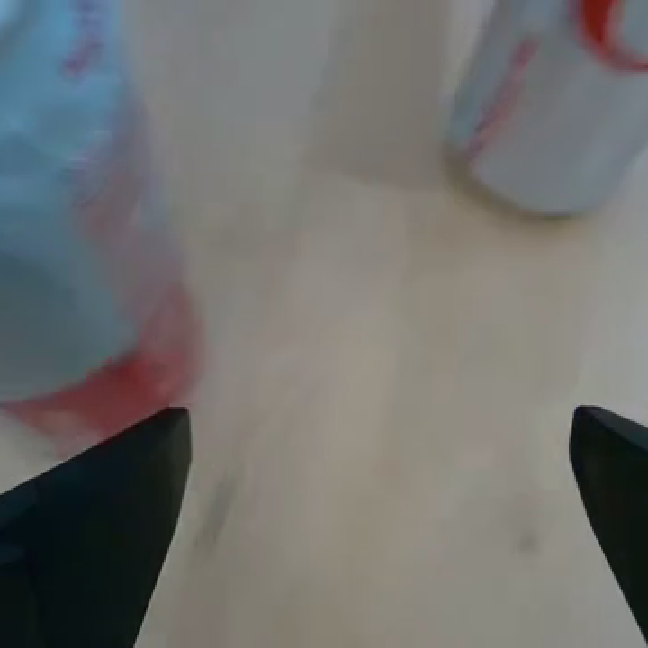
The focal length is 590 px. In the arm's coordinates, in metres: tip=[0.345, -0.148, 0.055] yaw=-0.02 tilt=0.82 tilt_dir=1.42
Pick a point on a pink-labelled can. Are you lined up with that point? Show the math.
Pink-labelled can: at (587, 65)
Spot straight below the gripper: (325, 495)
Offset right in the image: about 0.059 m
Offset up in the image: about 0.097 m
Image right, in the arm's axes = (cos(yaw), sin(yaw)) = (cos(-0.02), sin(-0.02)) = (1.000, -0.020)
Image up, in the arm's axes = (-sin(yaw), cos(yaw)) = (0.020, 1.000)
Move = offset right * image right + offset up * image up = 0.059 * (1.000, -0.020) + 0.097 * (0.020, 1.000) = (0.061, 0.096) m
Goal = tip + move = (0.345, -0.148) + (0.061, 0.096) = (0.406, -0.052) m
Distance to move = sqrt(0.061^2 + 0.096^2) = 0.114 m
Lined up (within 0.02 m)? 0.114 >= 0.02, so no
